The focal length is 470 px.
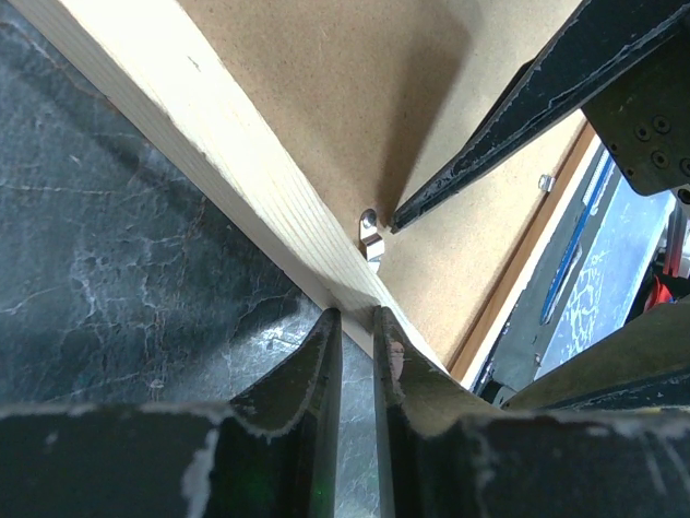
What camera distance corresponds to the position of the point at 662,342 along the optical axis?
0.421 ft

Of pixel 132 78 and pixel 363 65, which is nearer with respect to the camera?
pixel 132 78

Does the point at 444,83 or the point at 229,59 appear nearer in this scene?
the point at 229,59

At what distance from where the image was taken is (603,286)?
51.3 cm

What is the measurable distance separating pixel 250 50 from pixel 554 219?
0.201m

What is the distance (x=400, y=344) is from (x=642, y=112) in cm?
10.3

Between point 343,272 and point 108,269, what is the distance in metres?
0.057

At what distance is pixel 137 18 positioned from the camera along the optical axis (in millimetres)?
73

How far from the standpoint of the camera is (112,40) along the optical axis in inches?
2.84

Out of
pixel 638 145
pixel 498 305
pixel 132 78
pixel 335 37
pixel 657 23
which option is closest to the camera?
pixel 132 78

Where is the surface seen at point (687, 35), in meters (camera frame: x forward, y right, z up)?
(0.110, 0.083, 0.054)

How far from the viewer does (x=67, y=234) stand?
93mm

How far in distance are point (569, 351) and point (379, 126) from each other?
0.423 m

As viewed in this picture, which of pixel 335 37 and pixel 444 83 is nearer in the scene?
pixel 335 37

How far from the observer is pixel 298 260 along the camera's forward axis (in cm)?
11.7

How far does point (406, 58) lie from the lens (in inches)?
5.55

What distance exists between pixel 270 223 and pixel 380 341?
38 millimetres

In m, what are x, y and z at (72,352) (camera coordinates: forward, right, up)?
(0.101, -0.057, -0.020)

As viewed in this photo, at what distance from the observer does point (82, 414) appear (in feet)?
0.114

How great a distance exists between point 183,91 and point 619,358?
0.132 meters

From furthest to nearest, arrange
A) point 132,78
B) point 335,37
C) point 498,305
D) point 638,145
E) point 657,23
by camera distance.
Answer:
point 498,305
point 638,145
point 335,37
point 657,23
point 132,78

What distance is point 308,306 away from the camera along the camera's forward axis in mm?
153

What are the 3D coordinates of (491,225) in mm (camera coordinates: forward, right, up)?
(215, 68, 15)
